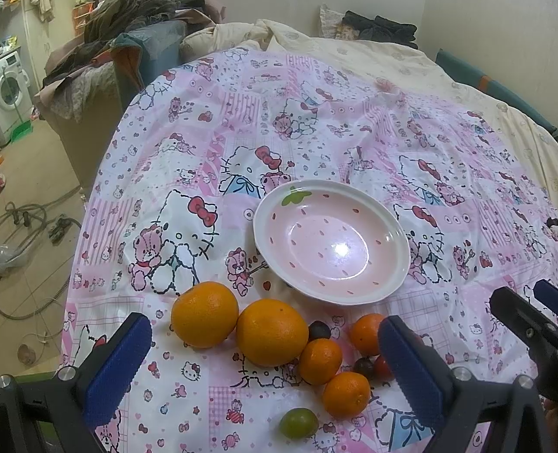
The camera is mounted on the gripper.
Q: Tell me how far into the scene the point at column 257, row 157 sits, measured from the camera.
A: ~414 mm
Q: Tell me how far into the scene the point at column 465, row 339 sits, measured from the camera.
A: ~236 mm
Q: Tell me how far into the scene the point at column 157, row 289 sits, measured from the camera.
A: ~243 mm
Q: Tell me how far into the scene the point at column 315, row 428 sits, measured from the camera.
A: ~170 mm
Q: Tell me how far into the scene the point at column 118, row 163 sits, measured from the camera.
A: ~356 mm
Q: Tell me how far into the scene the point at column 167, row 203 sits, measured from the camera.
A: ~308 mm
